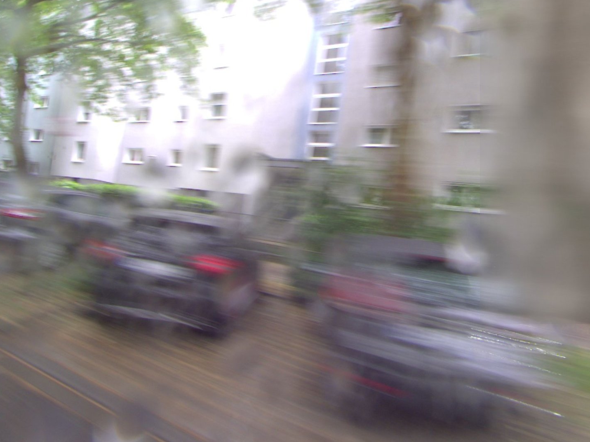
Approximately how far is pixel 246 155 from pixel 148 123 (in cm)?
1039

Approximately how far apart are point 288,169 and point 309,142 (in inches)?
157

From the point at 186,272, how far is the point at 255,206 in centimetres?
1697

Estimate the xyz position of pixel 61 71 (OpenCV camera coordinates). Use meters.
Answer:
(-2.93, -1.80, 5.22)

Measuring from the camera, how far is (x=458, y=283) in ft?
10.1

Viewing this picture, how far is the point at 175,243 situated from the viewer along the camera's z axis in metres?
4.55

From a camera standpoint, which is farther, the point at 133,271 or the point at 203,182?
the point at 203,182

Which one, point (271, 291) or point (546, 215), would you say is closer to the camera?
point (271, 291)

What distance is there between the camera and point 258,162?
67.6 feet

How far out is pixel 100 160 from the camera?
2799cm

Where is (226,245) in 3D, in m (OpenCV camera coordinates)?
(-0.75, 0.26, 4.52)

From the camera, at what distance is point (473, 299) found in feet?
10.9

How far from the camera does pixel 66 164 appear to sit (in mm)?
29619

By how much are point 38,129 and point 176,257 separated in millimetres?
37518

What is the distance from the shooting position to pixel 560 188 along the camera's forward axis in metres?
13.0

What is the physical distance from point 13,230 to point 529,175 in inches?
558

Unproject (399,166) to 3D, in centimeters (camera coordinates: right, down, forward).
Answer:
(180, -90, 693)

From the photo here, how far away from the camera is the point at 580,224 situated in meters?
12.9

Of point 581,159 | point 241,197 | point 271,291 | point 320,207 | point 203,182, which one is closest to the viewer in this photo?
point 320,207

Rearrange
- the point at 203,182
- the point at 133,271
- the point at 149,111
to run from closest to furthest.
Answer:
the point at 133,271 < the point at 203,182 < the point at 149,111

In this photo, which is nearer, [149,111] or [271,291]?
[271,291]

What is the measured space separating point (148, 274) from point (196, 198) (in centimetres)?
1876

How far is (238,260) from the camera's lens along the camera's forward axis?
15.2ft
